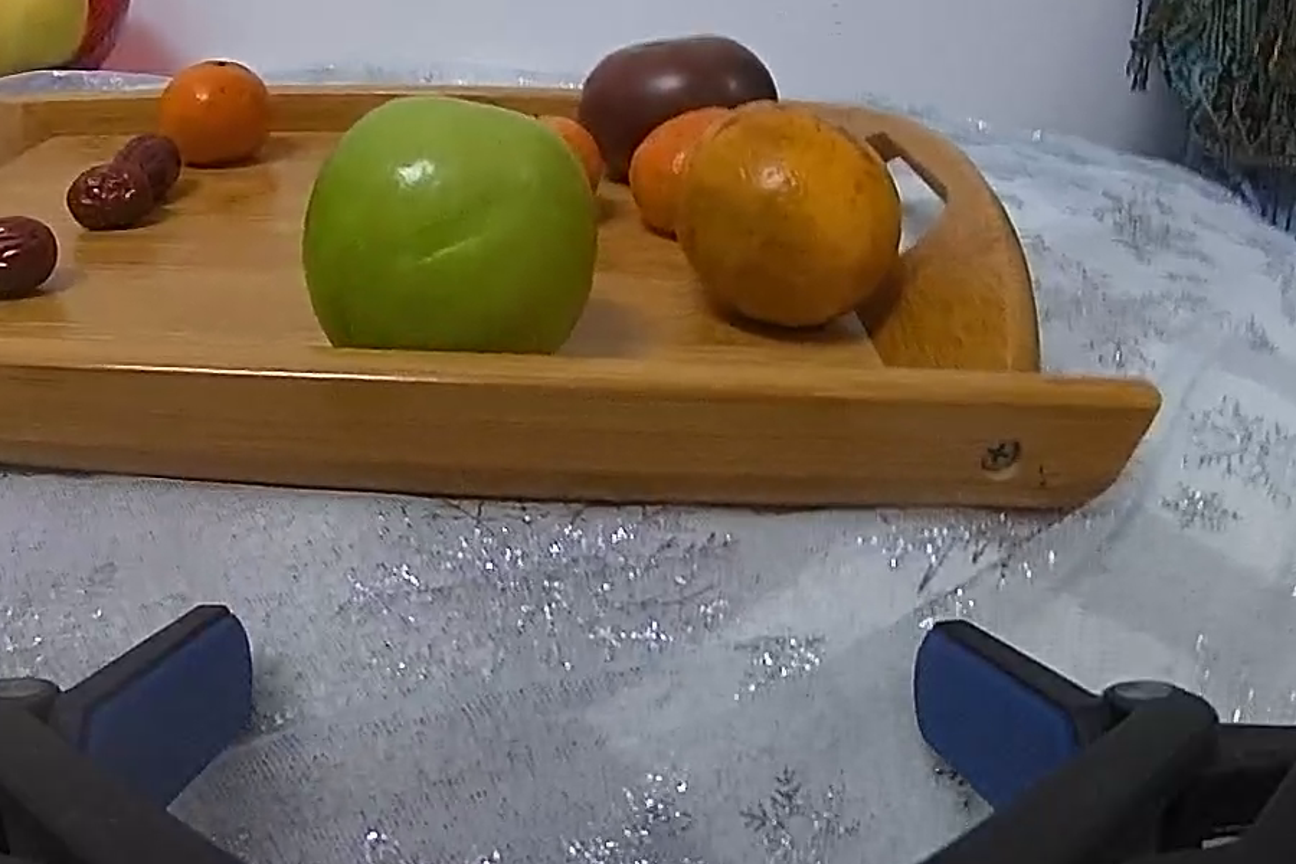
Which of the tangerine located at (219, 104) or the green apple located at (451, 221) could the wrist camera touch with a longer straight move?
1. the tangerine
2. the green apple
1
In a y-up frame laid over the photo, is the y component of the offset vector from the green apple located at (451, 221) toward the dark purple fruit located at (642, 84) positive or negative?
1. negative
2. positive
2
After exchanging the two side halves of this picture, would the left half contain the part of the wooden tray located at (170, 350)?
1. no
2. yes
1
If a scanner read the photo column by column starting from the right, which would it reach first: the dark purple fruit located at (642, 84) or the tangerine located at (219, 104)?
1. the tangerine
2. the dark purple fruit
2
Suppose we store range-from-camera for the dark purple fruit located at (642, 84) and the green apple located at (451, 221). Which gets the minimum of the two ranges, the dark purple fruit located at (642, 84) or the green apple located at (451, 221)?
1. the green apple
2. the dark purple fruit
1
If I nudge the green apple located at (451, 221) closer to the tangerine located at (219, 104), which way does it travel in the photo, right or left?
1. left
2. right
1
